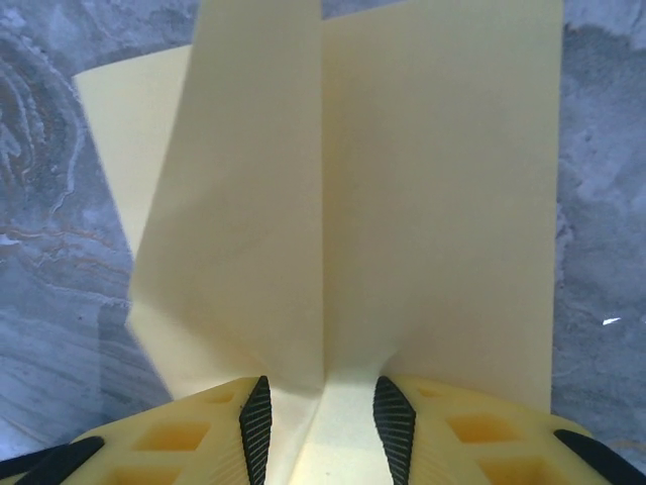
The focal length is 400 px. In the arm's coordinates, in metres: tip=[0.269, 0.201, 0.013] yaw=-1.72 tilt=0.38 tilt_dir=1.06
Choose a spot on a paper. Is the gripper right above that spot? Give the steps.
Paper: pixel (431, 257)
Spot straight below the gripper: (333, 383)
Error right in the picture ≈ 0.021 m
Error up in the picture ≈ 0.036 m
Picture right, in the arm's axes = (cos(yaw), sin(yaw)) = (cos(-1.72), sin(-1.72)) = (-0.149, -0.989)
Picture up, in the arm's axes = (-sin(yaw), cos(yaw)) = (0.989, -0.149)
Move = error right · picture right + error up · picture up = 0.021 · (-0.149, -0.989) + 0.036 · (0.989, -0.149) = (0.032, -0.026) m
Target = tip + move = (0.269, 0.201) + (0.032, -0.026) = (0.301, 0.175) m
Length of the move = √(0.032² + (-0.026)²) = 0.041 m
Lined up (within 0.02 m)? 0.041 ≥ 0.02, so no
